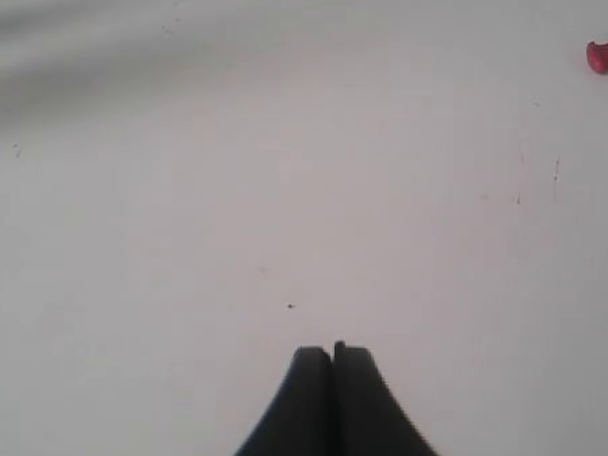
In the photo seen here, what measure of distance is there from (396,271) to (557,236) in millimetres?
86

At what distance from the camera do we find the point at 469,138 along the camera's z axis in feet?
1.366

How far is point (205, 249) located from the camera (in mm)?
389

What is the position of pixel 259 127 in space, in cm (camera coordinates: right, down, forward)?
(-3.1, -7.0, 46.6)

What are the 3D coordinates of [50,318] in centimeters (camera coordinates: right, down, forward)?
(-13.9, 5.0, 37.2)

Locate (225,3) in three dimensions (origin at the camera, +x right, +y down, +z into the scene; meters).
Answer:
(-0.072, -0.208, 0.617)

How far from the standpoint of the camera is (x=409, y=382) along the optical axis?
0.993ft

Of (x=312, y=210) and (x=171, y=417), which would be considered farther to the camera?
(x=312, y=210)

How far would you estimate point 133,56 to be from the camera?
57.4 centimetres

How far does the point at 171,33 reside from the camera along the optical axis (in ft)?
1.947

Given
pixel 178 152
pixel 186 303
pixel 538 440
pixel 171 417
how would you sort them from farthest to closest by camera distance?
pixel 178 152 > pixel 186 303 > pixel 171 417 > pixel 538 440

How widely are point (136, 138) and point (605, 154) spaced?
0.313 meters

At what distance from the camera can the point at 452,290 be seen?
33.5 centimetres

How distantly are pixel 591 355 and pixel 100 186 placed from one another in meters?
0.317

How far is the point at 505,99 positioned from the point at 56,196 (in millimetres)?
306

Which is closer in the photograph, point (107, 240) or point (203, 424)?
point (203, 424)

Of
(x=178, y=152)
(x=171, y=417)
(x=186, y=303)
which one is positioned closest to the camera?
(x=171, y=417)

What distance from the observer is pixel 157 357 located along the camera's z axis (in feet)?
1.114

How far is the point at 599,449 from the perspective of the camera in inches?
10.48

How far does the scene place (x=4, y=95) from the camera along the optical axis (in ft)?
1.847

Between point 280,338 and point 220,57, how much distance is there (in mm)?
296

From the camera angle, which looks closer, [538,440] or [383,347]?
[538,440]

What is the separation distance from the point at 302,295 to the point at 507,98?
0.202 meters
